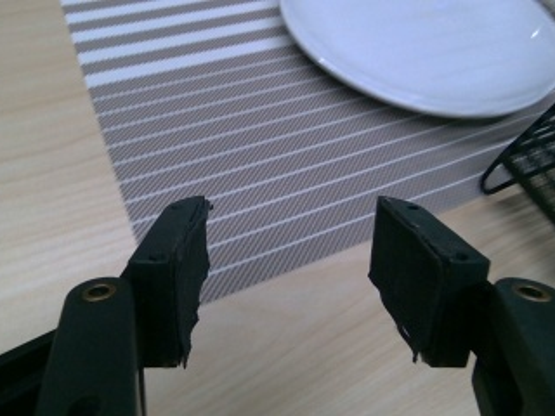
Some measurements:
Distance from the surface at (488, 18) to the plate at pixel (420, 52)? Use a full sentence.

The straight-line distance between the plate at pixel (420, 52) and the surface at (488, 18) is 8.0 cm.

Depth of the surface at (488, 18) from the viewer? Use a full sentence.

The camera is separated from the surface at (488, 18) by 29.7 cm.

Tell me the distance from the viewpoint to the plate at pixel (420, 52). Use a full sentence.

The estimated depth of the plate at pixel (420, 52) from the camera is 26.7 cm.

